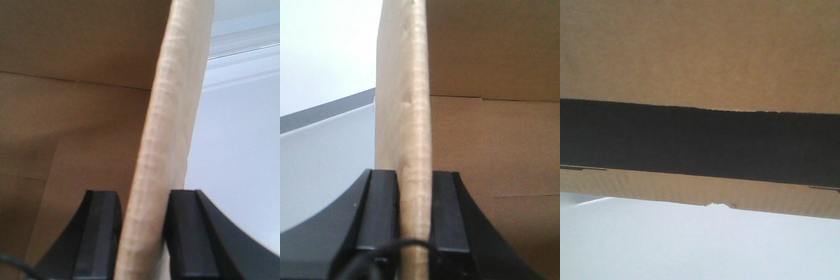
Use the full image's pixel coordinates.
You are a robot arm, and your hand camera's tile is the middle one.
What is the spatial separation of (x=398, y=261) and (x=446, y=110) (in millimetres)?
287

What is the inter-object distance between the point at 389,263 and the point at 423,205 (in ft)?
0.060

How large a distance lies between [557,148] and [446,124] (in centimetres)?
16.1

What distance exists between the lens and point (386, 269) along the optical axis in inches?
3.07

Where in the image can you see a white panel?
(290, 52)

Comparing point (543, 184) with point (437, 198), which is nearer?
point (437, 198)

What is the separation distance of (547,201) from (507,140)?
0.086m

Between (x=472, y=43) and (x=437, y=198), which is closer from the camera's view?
(x=437, y=198)

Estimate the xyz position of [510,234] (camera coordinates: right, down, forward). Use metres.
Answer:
(0.104, 0.109, 0.346)

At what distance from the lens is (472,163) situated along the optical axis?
1.164 ft

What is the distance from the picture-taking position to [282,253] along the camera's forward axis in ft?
0.197

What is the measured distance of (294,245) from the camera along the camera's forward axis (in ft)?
0.209

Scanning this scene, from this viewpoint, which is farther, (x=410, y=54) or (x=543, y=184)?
(x=543, y=184)

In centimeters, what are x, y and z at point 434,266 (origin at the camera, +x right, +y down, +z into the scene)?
(0.4, 3.3, 7.7)

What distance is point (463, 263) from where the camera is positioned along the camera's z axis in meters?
0.073

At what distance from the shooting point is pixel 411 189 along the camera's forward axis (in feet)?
0.294

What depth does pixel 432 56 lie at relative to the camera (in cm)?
26.3

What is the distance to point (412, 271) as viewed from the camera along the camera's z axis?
0.262ft
